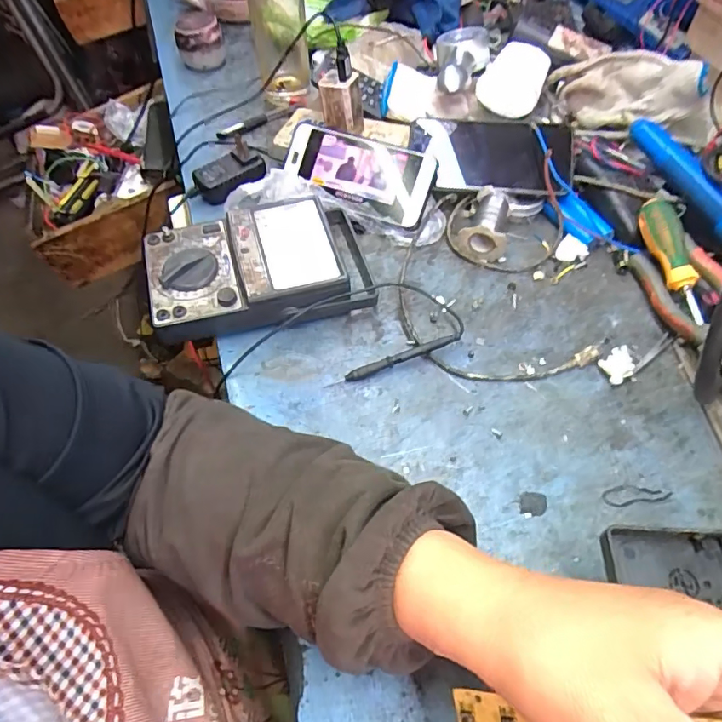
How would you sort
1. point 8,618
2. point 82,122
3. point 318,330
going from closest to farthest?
point 8,618
point 318,330
point 82,122

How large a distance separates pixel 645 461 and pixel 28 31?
6.110 ft

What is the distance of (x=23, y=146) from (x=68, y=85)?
0.311m

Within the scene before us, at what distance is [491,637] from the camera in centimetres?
21.5

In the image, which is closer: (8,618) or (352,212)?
(8,618)

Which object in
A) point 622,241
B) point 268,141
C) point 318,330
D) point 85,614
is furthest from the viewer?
point 268,141

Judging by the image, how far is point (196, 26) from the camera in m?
0.647

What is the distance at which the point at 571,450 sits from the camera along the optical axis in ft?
1.286

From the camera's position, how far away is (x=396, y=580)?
0.242 metres

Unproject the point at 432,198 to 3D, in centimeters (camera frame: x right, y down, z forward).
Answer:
(7.3, -16.4, 52.2)

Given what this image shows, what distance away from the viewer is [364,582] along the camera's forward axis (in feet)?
0.781

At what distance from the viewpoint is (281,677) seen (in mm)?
408

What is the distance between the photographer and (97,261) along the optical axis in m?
0.766

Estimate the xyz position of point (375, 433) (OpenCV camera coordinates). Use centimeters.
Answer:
(1.1, 5.7, 40.3)

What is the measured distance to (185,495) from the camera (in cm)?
30.0

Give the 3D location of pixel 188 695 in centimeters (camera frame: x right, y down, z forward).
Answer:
(-10.3, 20.0, 30.9)

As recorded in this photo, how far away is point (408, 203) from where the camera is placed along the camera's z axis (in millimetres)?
518

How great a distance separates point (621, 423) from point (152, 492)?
1.131 ft

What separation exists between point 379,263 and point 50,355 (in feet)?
0.984

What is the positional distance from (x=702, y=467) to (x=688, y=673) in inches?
9.49

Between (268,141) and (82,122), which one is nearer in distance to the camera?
(268,141)

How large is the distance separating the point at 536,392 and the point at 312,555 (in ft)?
0.805

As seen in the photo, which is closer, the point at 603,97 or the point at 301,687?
the point at 301,687
